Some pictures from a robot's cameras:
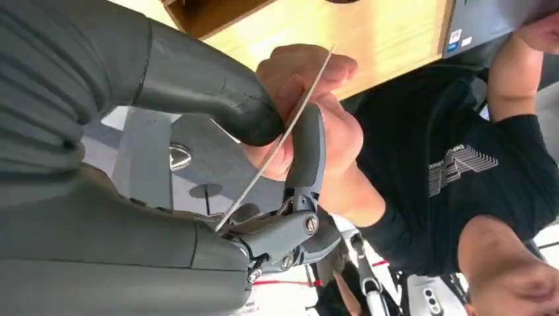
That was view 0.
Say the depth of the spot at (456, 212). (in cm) 65.4
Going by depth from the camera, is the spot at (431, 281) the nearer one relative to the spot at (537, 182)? no
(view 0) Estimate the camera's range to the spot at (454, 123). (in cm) 72.3
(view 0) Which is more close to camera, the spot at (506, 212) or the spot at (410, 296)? spot at (506, 212)
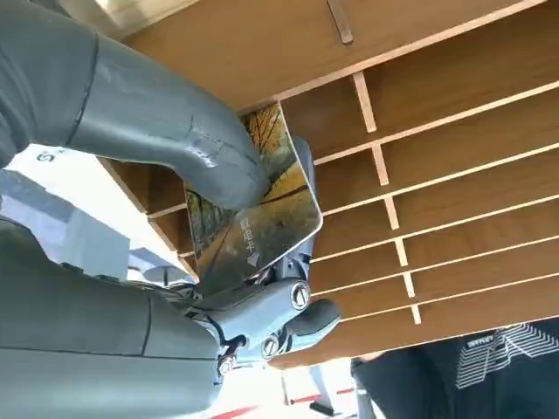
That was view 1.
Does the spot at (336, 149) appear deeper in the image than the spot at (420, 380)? no
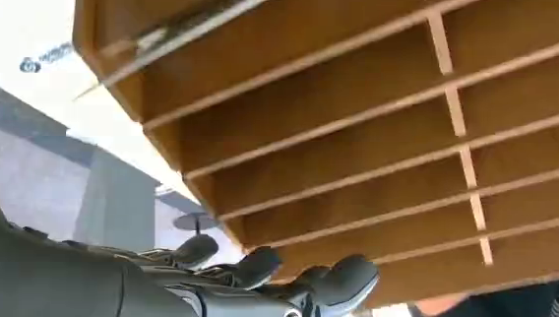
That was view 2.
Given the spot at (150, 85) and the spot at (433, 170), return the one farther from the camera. spot at (433, 170)
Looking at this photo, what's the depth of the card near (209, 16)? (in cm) 12.1
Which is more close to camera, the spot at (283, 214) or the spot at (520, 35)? spot at (520, 35)
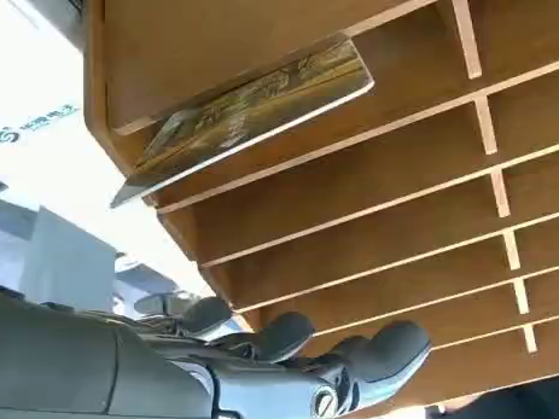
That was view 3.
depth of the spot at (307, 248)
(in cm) 19.1
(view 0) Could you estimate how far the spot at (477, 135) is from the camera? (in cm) 69.1
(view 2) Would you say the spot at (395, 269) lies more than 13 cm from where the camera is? yes
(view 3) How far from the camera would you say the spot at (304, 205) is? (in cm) 17.1
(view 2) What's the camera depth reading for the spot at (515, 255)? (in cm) 19.7
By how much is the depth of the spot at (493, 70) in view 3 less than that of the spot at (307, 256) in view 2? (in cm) 6.5
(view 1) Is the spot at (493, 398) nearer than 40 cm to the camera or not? no
